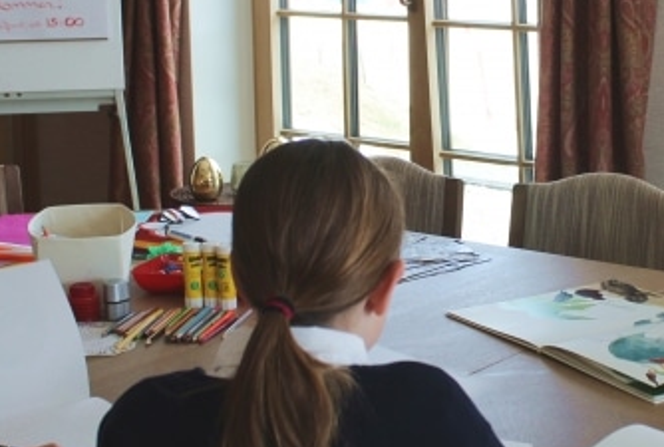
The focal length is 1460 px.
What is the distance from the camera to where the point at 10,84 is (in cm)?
507

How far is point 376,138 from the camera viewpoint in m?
5.21

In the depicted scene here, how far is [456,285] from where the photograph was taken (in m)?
2.57

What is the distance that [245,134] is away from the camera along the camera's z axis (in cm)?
560

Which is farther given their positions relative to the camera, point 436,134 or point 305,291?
point 436,134

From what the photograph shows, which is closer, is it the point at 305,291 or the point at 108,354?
the point at 305,291

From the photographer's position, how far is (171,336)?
2.32m

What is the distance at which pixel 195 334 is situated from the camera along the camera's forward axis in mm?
2311

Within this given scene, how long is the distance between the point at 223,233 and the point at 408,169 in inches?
23.3

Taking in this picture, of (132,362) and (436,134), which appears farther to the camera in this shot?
(436,134)

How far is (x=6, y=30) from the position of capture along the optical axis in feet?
16.6

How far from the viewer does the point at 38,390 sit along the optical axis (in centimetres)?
205

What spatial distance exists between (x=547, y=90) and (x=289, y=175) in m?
2.92

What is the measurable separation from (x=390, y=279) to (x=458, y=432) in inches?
7.0

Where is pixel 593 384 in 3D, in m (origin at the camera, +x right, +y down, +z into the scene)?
(0.36, 0.23, 2.03)

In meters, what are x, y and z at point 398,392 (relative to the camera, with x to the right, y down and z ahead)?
(0.06, 0.14, 1.25)

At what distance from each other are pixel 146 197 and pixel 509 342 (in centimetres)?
328

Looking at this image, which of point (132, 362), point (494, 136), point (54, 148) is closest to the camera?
point (132, 362)

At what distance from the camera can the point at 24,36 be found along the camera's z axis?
5068 mm

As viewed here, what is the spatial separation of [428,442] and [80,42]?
407 centimetres

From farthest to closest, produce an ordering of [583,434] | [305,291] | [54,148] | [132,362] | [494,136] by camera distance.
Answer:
[54,148] → [494,136] → [132,362] → [583,434] → [305,291]

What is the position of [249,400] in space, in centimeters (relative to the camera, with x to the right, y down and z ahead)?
(-7, 15, 123)

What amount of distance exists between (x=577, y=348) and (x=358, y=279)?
34.7 inches
